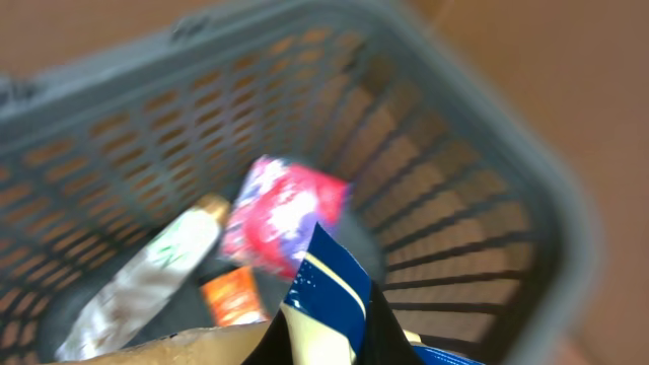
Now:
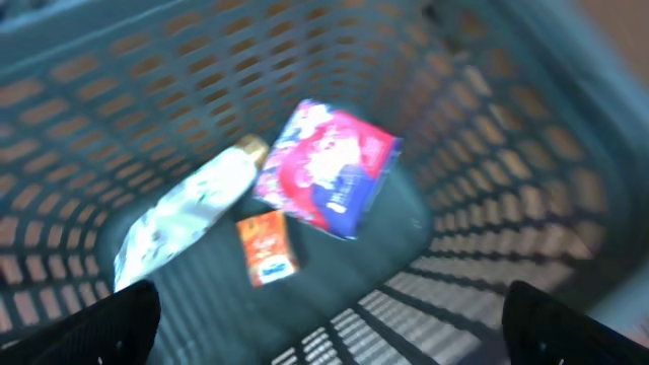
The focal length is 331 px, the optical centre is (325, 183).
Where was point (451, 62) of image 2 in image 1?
[389, 120]
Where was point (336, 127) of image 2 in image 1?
[293, 180]
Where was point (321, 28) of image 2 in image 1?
[276, 95]
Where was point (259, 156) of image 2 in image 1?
[220, 215]
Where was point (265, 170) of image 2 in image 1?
[230, 228]
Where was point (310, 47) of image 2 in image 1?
[266, 111]
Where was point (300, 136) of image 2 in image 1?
[260, 191]
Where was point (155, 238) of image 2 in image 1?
[116, 317]
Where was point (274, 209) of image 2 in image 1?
[240, 266]
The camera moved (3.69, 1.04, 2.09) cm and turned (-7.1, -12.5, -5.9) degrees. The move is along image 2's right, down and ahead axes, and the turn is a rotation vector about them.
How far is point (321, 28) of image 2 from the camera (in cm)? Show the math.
In image 1: (276, 95)
Lens distortion: small
Corrected for the turn = (276, 95) rotated by (7.1, 12.5, 5.9) degrees = (360, 49)
Parallax in x = 360 - 321 = 39 px
Pixels from centre = 360 - 325 = 35 px
Depth = (focal length * move right - pixels from centre * move ahead) / parallax = (331 * 3.69 - 35 * 2.09) / 39 = (1221.39 - 73.15) / 39 = 1148.24 / 39 = 29.4 cm
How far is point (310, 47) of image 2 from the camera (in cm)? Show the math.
In image 1: (266, 111)
Lens distortion: small
Corrected for the turn = (266, 111) rotated by (7.1, 12.5, 5.9) degrees = (348, 66)
Parallax in x = 348 - 310 = 38 px
Pixels from centre = 348 - 325 = 23 px
Depth = (focal length * move right - pixels from centre * move ahead) / parallax = (331 * 3.69 - 23 * 2.09) / 38 = (1221.39 - 48.07) / 38 = 1173.32 / 38 = 30.9 cm
